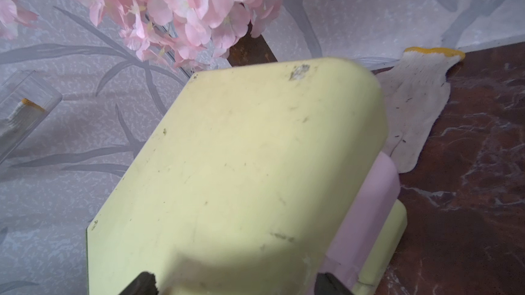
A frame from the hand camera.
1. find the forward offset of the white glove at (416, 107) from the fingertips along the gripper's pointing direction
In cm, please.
approximately 23.4 cm
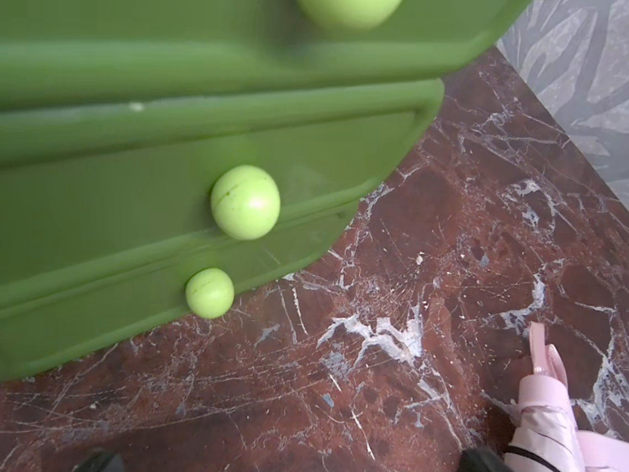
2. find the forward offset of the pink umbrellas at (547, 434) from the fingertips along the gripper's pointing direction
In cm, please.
approximately 9.1 cm
